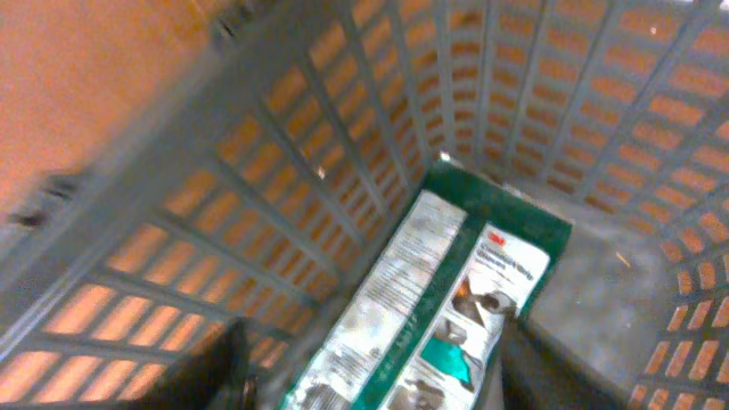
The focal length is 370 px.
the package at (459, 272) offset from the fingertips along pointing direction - 7.8 inches.
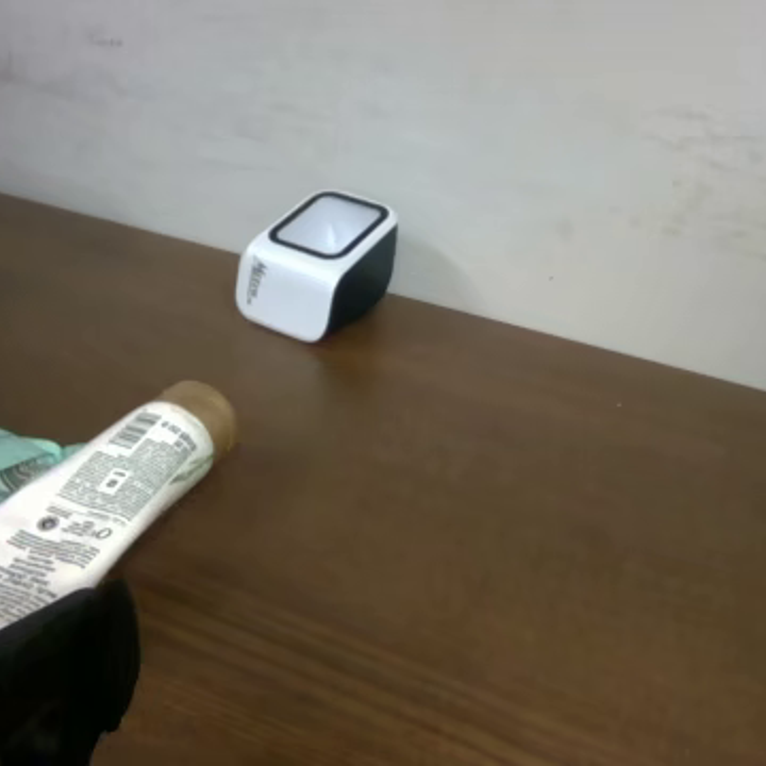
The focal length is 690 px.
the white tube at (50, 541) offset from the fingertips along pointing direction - 6.1 inches.
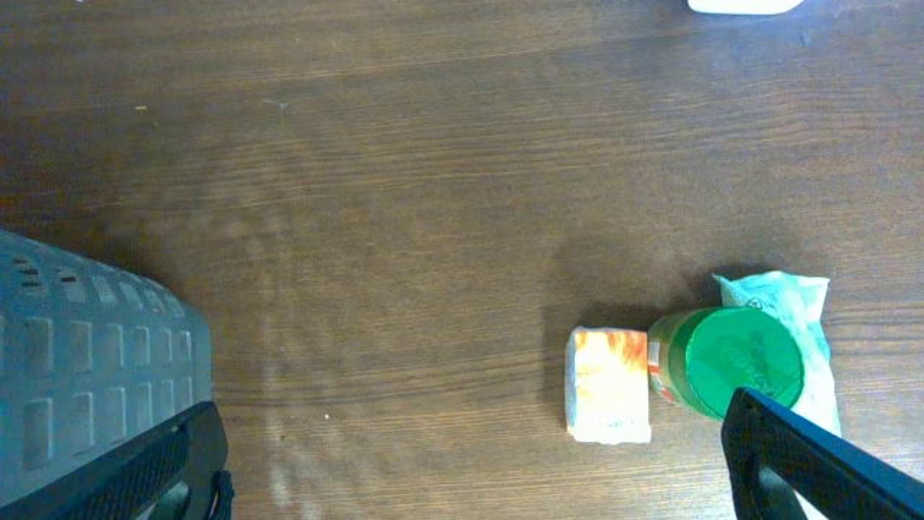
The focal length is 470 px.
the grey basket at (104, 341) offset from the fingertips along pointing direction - 4.9 inches.
